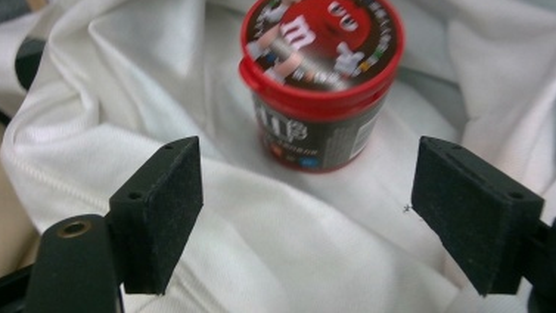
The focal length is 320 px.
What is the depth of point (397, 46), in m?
0.118
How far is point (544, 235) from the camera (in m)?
0.064
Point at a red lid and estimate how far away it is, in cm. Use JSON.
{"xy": [322, 34], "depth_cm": 12.0}
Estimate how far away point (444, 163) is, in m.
0.080
